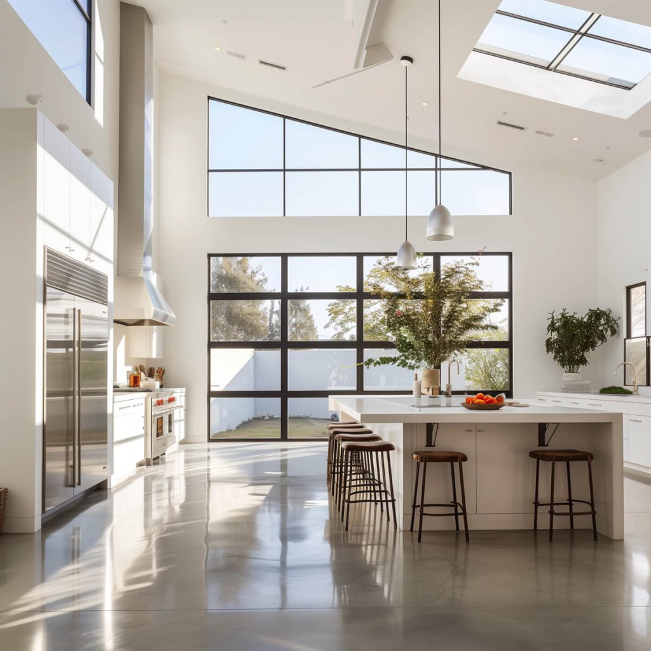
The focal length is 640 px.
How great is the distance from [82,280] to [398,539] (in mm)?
3289

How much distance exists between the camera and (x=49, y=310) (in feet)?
15.1

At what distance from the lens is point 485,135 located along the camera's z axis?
8.93 metres

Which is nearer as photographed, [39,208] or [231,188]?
[39,208]

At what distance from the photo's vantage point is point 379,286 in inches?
375

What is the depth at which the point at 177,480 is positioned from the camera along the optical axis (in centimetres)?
654

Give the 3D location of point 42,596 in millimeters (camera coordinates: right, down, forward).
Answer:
(-1414, 1357, 3178)

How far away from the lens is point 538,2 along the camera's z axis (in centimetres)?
625

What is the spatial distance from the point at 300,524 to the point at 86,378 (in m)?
2.24

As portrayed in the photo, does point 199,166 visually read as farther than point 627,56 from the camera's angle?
Yes

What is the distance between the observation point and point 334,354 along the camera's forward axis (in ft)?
32.3

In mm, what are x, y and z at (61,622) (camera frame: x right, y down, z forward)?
(-1182, 1327, 2842)

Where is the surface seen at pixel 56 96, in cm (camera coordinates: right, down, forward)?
(-253, -215, 596)

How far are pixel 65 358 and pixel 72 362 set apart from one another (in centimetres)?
15

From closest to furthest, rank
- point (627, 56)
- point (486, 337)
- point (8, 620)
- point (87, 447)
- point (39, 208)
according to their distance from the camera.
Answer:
point (8, 620) → point (39, 208) → point (87, 447) → point (627, 56) → point (486, 337)

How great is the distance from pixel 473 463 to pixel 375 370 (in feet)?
17.7

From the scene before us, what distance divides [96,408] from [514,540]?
3.66 metres

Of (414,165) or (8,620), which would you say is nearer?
(8,620)

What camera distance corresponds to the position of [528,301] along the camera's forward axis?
31.9ft

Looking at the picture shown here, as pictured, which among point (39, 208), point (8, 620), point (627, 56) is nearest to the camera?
point (8, 620)

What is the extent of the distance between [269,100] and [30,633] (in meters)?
8.77

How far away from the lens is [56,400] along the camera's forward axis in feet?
15.5

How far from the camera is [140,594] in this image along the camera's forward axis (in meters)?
3.20
